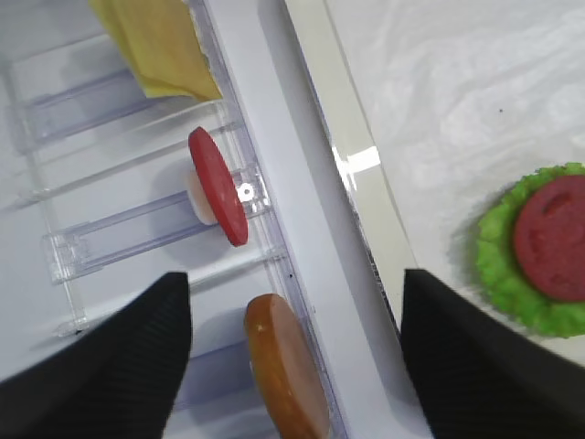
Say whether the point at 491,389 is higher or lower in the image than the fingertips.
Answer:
Lower.
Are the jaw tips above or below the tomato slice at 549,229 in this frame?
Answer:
Below.
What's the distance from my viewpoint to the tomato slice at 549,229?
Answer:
11.8 inches.
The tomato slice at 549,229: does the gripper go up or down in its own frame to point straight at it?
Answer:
Down.
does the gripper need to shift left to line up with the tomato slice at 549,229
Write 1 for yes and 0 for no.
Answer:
0
